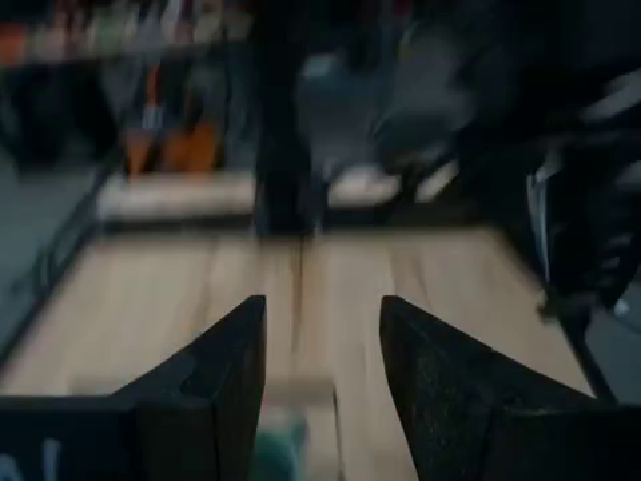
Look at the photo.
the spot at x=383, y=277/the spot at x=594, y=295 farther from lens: spot at x=383, y=277
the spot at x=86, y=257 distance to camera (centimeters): 71.5
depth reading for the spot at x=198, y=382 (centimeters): 6.2
